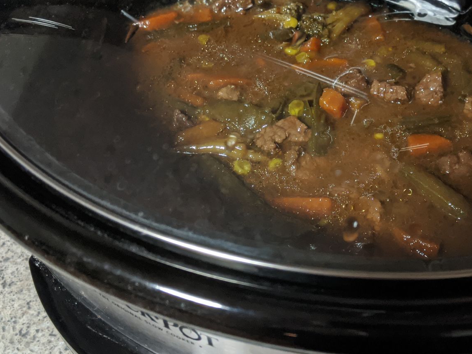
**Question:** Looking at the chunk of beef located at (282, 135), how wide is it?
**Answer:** I'd estimate 0.8 inches.

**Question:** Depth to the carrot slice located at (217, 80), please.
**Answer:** 16.1 inches, roughly.

